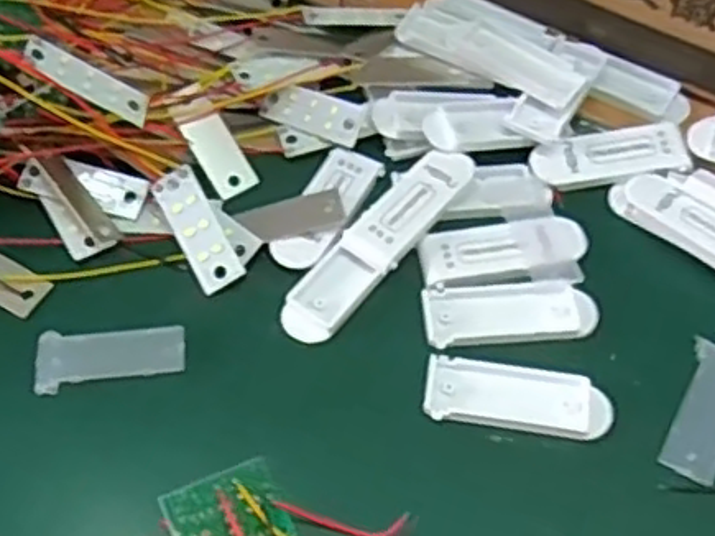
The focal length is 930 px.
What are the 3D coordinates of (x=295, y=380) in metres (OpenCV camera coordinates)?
(-0.021, 0.037, 0.308)

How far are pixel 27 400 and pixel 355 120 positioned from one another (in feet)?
0.507

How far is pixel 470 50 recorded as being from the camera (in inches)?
14.31

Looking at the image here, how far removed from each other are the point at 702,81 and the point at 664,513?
168 mm

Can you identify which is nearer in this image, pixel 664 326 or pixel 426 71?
pixel 664 326

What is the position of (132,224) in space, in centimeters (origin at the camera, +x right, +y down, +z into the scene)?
(-8.2, -1.6, 33.8)

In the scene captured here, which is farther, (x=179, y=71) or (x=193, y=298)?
(x=179, y=71)

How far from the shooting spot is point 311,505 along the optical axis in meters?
0.283

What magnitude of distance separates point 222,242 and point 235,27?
100mm

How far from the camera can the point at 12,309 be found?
32.0cm

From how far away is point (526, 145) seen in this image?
35.2 centimetres

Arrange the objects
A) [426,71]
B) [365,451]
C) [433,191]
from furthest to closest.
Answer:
1. [426,71]
2. [433,191]
3. [365,451]

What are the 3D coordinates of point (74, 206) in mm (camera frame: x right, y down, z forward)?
(-103, -22, 334)

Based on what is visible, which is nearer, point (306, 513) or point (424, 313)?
point (306, 513)

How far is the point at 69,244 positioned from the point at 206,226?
5.0cm

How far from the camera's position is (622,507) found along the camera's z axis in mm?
286

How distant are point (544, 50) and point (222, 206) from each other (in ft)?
0.461

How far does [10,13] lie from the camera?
0.332 meters

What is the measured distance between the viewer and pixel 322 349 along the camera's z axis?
1.029ft

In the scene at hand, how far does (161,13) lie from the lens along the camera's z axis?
0.375m

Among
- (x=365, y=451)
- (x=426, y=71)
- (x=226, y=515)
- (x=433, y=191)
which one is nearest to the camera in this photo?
(x=226, y=515)

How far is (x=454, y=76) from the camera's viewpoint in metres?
0.368

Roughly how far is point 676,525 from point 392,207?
13.7 centimetres
